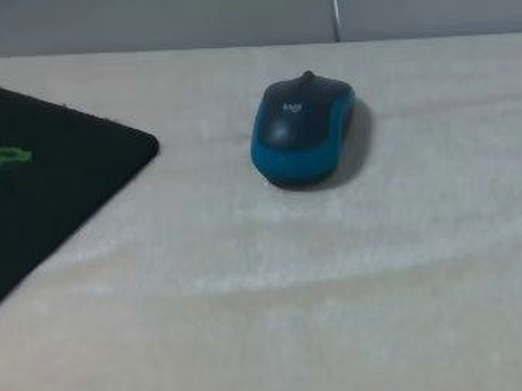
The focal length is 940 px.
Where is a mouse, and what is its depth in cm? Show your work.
Location: (303, 114)
Edges: (255, 118), (342, 142)
Apparent span = sqrt((342 - 255)^2 + (142 - 118)^2) = 90 px
Actual span: about 5.4 cm
Distance from the camera = focal length * actual span / apparent span = 940 * 5.4 / 90 = 56.4 cm
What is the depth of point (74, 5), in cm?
66.1
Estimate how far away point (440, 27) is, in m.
0.668
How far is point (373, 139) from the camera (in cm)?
59.2
